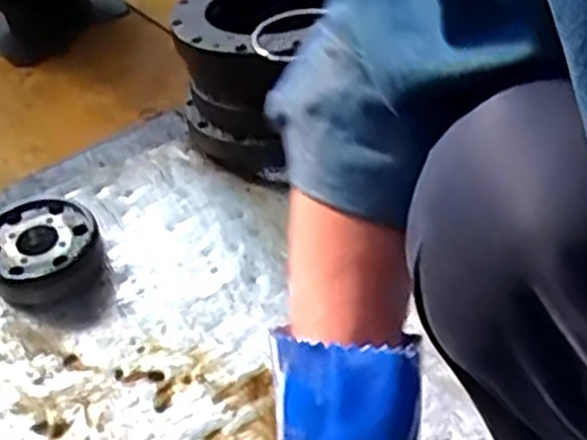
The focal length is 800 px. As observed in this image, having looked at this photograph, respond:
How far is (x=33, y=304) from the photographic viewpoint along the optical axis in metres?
0.792

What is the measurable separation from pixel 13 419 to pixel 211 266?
235mm

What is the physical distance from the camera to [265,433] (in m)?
0.698

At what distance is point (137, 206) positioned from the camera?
865mm

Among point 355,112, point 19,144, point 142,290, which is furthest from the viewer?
point 19,144

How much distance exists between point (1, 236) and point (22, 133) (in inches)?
8.53

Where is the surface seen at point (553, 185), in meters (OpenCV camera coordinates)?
(0.088, -0.012, 0.267)

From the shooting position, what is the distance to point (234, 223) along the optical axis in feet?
2.807

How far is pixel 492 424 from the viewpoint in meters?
0.381

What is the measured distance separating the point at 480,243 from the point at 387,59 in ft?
0.316

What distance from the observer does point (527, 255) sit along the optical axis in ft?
0.862

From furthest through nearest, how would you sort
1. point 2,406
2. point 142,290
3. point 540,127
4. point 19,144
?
point 19,144, point 142,290, point 2,406, point 540,127

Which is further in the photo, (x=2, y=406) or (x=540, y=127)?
(x=2, y=406)

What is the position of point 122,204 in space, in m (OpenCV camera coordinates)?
(-0.183, -0.017, 0.864)

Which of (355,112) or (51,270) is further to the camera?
(51,270)

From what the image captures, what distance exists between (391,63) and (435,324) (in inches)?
4.31

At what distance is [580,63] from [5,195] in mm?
745

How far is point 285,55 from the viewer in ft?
2.635

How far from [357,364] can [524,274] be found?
0.321ft

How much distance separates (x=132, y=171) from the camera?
0.894 m

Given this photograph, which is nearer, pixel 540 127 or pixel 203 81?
pixel 540 127

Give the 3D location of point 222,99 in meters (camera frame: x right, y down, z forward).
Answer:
(-0.075, -0.127, 0.850)

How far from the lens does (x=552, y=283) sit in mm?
260
